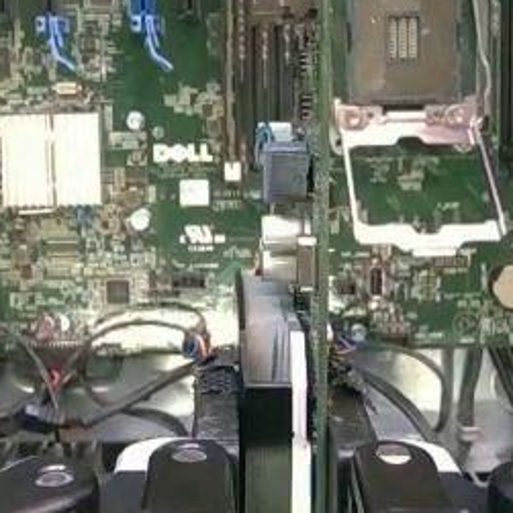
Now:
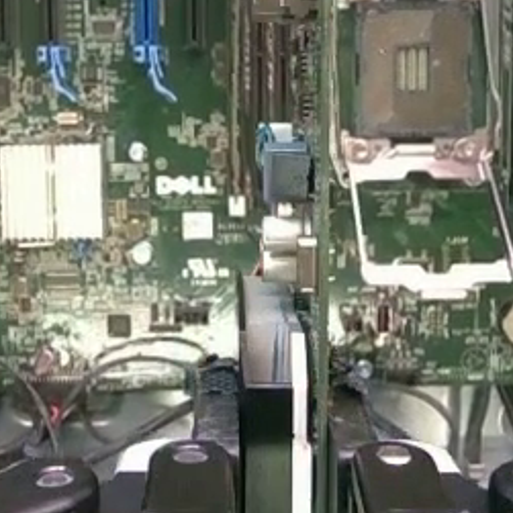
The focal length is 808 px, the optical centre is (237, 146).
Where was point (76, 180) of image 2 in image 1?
[75, 149]
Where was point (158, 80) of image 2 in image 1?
[154, 49]
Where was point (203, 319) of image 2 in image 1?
[200, 284]
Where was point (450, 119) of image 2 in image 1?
[440, 86]
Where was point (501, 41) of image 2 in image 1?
[490, 10]
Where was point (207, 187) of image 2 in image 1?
[203, 154]
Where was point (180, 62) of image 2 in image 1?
[176, 31]
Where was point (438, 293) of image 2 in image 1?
[429, 251]
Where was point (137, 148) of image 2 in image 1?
[135, 117]
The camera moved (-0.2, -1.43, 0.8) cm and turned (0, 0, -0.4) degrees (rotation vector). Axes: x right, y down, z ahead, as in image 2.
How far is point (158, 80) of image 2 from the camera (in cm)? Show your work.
Match in image 1: (154, 49)
Lens distortion: small
Without the rotation = (154, 49) rotated by (0, 0, 0.4) degrees = (155, 48)
Parallax in y = 48 − 80 = -32 px
Pixels from centre = 48 − 146 = -98 px
Depth = (focal length × move down − pixels from centre × move ahead) / parallax = (808 × (-1.43) − (-98) × 0.8) / (-32) = (-1155.44 − (-78.4)) / (-32) = -1077.04 / (-32) = 33.7 cm
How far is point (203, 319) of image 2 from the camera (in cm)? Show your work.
Match in image 1: (200, 284)
Lens distortion: small
Without the rotation = (200, 284) rotated by (0, 0, 0.4) degrees = (199, 284)
Parallax in y = 284 − 319 = -35 px
Pixels from centre = 284 − 146 = 138 px
Depth = (focal length × move down − pixels from centre × move ahead) / parallax = (808 × (-1.43) − 138 × 0.8) / (-35) = (-1155.44 − 110.4) / (-35) = -1265.84 / (-35) = 36.2 cm
